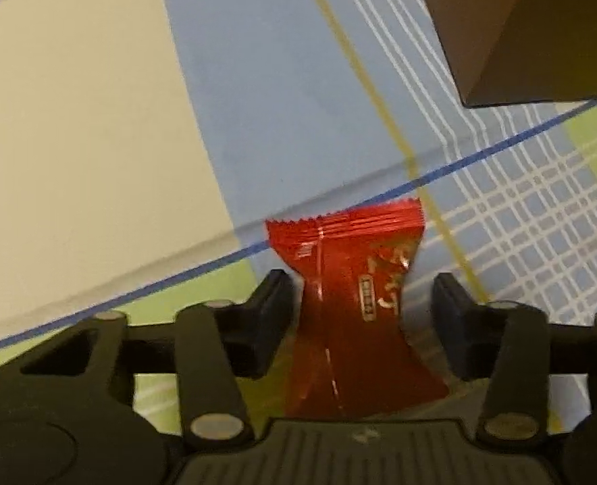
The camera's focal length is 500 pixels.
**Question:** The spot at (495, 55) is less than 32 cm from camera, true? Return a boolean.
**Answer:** True

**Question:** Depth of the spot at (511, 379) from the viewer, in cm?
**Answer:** It's 7.4 cm away.

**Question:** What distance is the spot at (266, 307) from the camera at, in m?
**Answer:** Roughly 0.124 m from the viewpoint.

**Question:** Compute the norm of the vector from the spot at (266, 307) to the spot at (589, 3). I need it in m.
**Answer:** About 0.140 m apart.

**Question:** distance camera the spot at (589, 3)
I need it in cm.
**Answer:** The depth is 13.3 cm.

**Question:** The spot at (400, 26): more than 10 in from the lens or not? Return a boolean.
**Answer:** False

